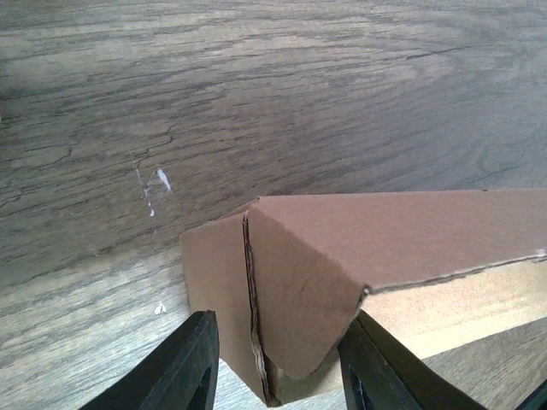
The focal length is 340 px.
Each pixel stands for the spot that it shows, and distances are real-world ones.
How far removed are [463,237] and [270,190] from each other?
0.362 feet

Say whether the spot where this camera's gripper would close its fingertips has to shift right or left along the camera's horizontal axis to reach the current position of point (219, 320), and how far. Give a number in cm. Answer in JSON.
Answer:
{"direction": "left", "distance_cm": 2.4}

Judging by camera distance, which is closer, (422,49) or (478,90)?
(422,49)

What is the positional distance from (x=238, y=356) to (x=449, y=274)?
79 millimetres

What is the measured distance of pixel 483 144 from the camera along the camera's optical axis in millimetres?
271

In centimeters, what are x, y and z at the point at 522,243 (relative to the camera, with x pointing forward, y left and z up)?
(10.2, -7.6, -1.1)

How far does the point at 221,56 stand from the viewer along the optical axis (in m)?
0.18

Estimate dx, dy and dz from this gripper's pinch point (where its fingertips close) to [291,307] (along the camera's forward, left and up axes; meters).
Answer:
(-0.005, -0.003, 0.008)

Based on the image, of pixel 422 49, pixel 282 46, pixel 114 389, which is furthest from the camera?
pixel 422 49

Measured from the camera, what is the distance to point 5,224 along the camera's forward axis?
139mm

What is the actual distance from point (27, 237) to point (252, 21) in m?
0.16

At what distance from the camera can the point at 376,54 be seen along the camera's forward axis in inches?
8.91

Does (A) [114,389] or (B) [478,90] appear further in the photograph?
(B) [478,90]

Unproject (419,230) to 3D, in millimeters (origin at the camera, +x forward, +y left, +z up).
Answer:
(101, -43, -7)

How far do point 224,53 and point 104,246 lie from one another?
0.12 m

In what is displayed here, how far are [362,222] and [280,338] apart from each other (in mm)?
42

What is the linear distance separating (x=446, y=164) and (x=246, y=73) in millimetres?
165

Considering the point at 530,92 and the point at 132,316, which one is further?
the point at 530,92

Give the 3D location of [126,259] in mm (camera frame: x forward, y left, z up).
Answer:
(158, 71, -24)

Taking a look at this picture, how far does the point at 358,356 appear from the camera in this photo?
2.98 inches

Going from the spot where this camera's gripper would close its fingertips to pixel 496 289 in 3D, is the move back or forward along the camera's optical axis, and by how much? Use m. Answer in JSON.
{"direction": "forward", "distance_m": 0.025}

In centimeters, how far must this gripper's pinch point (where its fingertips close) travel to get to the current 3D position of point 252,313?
1.4

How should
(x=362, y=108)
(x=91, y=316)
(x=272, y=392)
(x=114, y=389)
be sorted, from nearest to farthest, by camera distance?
(x=114, y=389), (x=272, y=392), (x=91, y=316), (x=362, y=108)

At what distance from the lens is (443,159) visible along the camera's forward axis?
0.25m

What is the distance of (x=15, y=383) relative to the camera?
5.47 inches

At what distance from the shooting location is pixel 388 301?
0.333ft

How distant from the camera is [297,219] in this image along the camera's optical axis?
9.6cm
